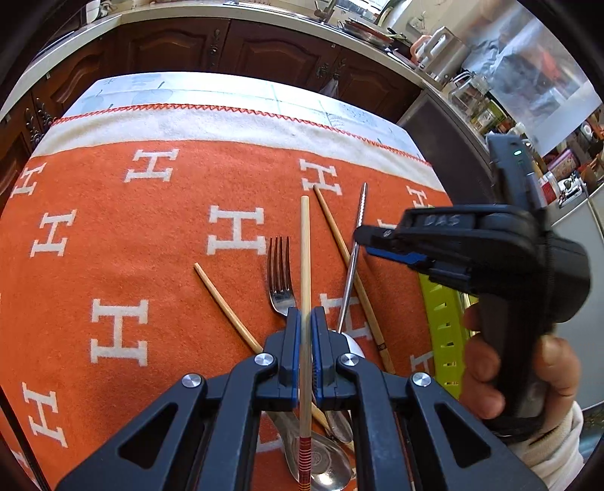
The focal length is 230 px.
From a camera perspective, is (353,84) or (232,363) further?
(353,84)

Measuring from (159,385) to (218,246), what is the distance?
109 mm

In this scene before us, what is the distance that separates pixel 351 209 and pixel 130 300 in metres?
0.218

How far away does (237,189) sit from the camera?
0.195m

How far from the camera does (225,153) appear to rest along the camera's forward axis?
20.8cm

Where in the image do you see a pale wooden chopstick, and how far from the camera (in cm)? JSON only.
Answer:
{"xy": [305, 245], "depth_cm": 13.4}

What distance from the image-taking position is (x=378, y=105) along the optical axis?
2.494ft

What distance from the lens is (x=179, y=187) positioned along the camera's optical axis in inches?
6.85

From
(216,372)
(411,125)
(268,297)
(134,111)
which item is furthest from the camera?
(411,125)

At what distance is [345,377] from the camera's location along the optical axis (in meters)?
0.075

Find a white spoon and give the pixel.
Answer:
[355,347]

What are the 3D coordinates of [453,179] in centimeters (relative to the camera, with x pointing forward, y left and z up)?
(61.5, -50.3, 25.3)

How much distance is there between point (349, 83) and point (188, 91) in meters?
0.659

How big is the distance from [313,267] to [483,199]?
0.657 metres

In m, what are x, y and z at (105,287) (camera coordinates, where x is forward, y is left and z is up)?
(0.120, 0.137, -0.022)

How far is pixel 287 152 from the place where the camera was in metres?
0.240

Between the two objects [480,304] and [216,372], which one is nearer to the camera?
[480,304]

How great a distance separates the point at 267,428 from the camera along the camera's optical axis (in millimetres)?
124

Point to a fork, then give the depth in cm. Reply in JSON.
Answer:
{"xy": [280, 275], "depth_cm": 17.5}

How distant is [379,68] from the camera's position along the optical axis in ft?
1.950

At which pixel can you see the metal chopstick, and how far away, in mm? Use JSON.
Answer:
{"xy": [360, 211], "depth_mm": 238}
